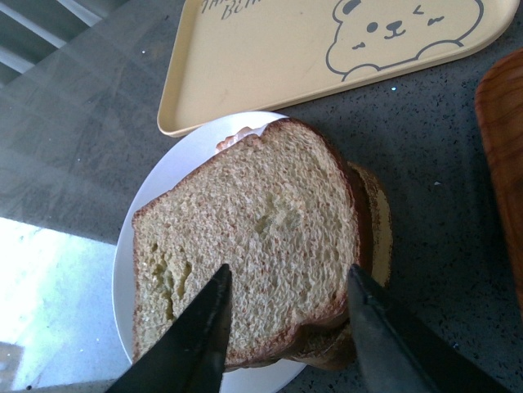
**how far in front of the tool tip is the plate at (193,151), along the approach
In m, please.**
about 0.178 m

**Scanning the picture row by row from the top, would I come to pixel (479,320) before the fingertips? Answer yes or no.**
no

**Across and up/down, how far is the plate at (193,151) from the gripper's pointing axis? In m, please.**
left: 0.065 m, down: 0.030 m

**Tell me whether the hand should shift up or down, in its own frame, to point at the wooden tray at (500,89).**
up

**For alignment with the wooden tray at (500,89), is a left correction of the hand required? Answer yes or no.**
no

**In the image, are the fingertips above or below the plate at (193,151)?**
below

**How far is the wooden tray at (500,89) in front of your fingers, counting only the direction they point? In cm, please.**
about 11.1 cm

